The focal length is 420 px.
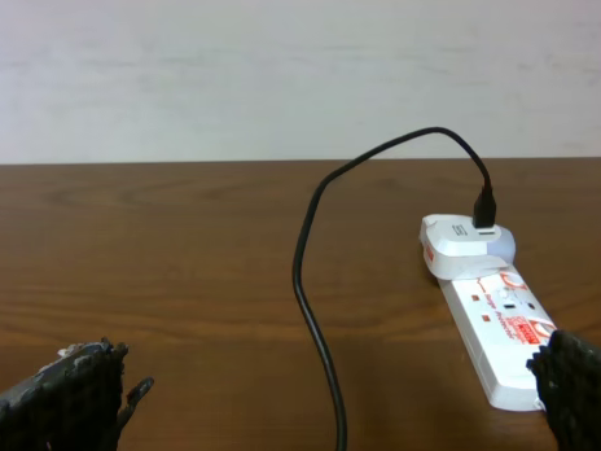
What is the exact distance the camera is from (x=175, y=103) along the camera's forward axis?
587mm

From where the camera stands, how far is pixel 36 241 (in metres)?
0.461

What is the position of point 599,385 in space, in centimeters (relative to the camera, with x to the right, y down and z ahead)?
(5.4, 2.9, 7.2)

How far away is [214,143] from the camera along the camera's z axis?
61.6 cm

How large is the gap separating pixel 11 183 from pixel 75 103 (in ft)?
0.462

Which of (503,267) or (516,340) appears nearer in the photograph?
(516,340)

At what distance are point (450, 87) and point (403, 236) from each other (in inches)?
9.97

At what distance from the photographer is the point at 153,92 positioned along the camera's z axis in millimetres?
580

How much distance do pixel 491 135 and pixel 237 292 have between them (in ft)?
1.454

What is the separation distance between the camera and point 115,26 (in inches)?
21.20

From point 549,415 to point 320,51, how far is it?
53.1 cm

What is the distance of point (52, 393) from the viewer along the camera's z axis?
74 mm

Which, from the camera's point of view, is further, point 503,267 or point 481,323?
point 503,267

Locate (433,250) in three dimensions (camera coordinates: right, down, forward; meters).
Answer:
(0.109, 0.021, 0.340)

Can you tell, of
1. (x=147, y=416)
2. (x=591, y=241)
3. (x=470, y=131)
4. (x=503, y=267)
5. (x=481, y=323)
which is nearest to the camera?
(x=147, y=416)

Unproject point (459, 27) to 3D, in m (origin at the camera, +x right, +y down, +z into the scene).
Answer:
(0.204, -0.253, 0.525)

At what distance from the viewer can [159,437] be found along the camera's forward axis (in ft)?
0.865

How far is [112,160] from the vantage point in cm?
63.4

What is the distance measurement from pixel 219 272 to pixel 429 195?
0.907 ft

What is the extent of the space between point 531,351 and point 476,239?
3.77 inches

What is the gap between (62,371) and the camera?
0.079 metres

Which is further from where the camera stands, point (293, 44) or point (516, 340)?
point (293, 44)

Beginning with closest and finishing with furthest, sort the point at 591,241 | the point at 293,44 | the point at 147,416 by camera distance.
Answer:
the point at 147,416
the point at 591,241
the point at 293,44
